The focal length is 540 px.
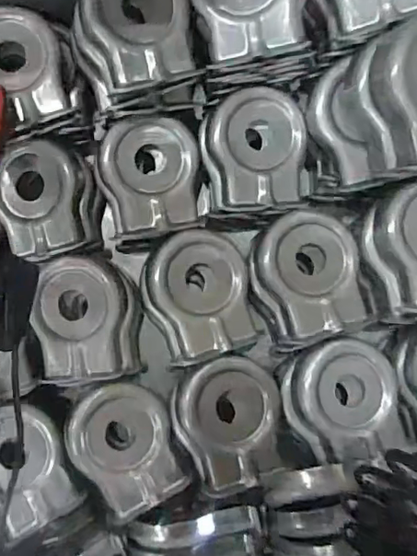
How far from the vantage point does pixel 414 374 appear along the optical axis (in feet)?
1.83

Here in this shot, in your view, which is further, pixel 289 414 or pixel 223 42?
pixel 289 414

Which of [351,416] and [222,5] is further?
[351,416]

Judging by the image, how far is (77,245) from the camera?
52.8 cm

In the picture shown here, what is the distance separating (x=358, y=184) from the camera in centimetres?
53.2

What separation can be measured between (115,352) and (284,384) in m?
0.17

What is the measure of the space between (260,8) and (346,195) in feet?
0.70

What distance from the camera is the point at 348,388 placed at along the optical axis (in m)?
0.56

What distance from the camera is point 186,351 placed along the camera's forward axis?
52.8cm

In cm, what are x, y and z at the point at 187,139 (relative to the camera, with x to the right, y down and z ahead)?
(-2.3, -14.0, 53.4)

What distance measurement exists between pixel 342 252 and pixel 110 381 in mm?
262

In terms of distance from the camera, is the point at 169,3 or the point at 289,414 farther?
the point at 289,414

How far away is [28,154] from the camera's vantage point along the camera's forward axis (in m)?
0.52

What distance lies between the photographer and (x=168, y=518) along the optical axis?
576mm

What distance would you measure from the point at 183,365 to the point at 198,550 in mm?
166

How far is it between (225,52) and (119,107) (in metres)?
0.11

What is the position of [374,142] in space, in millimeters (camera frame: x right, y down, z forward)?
(147, -125, 510)

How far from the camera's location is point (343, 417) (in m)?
0.56

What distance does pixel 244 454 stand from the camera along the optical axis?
21.11 inches

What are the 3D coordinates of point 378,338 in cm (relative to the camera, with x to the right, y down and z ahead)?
(17.8, 6.2, 62.0)

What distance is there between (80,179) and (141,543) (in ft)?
1.17
